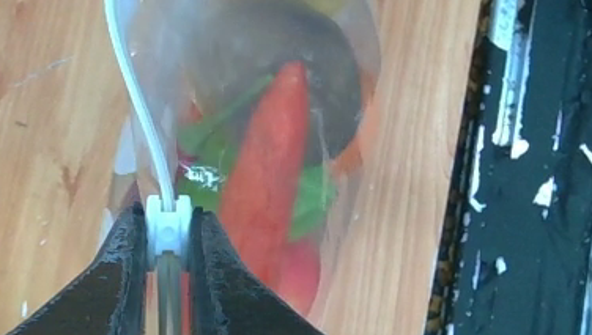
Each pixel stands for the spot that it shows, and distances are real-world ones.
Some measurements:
(1) What's the spatial distance between the point at (257, 321) and the point at (588, 230)?
Solution: 32 cm.
(2) Which is farther from the spot the photo was taken from, the point at (528, 110) or the point at (257, 321)?
Solution: The point at (528, 110).
(3) For this image, determine the depth of the point at (339, 318).
Solution: 37 cm.
(4) the depth at the point at (555, 33)?
Solution: 39 cm.
